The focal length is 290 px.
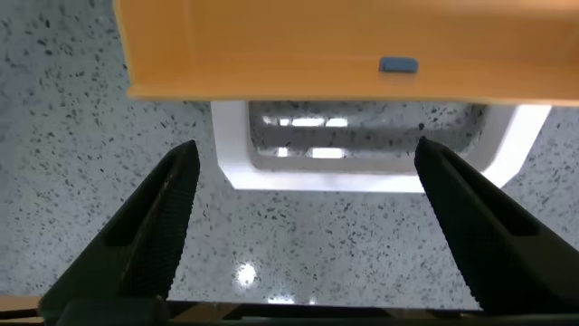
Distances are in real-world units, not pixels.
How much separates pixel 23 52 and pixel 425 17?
20.1 cm

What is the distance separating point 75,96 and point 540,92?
0.689ft

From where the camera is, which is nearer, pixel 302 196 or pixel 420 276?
pixel 302 196

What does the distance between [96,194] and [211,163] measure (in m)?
0.080

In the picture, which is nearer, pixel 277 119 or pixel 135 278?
pixel 135 278

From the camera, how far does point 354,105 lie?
0.160 m

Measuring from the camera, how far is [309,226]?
0.655 ft

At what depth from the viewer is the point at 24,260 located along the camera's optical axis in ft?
0.702

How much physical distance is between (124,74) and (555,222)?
286mm

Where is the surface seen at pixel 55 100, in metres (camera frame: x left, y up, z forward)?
(0.125, 0.034, 0.159)

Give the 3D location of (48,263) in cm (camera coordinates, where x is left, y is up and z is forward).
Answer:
(17.5, -7.5, 21.5)

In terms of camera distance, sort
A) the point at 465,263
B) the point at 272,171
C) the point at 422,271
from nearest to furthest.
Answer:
the point at 465,263
the point at 272,171
the point at 422,271

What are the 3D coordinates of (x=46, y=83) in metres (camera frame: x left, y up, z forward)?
(0.127, 0.042, 0.155)

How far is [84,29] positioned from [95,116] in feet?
0.149

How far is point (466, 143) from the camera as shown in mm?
170

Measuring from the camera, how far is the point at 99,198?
0.189 metres

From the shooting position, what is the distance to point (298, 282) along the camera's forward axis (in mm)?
224

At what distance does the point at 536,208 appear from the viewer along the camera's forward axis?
0.629 feet

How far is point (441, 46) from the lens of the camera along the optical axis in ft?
0.470

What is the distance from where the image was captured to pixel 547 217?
195 mm

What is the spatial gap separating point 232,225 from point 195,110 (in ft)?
0.267

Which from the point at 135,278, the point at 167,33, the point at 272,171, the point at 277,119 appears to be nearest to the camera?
the point at 135,278

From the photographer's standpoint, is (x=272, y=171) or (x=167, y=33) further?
(x=272, y=171)
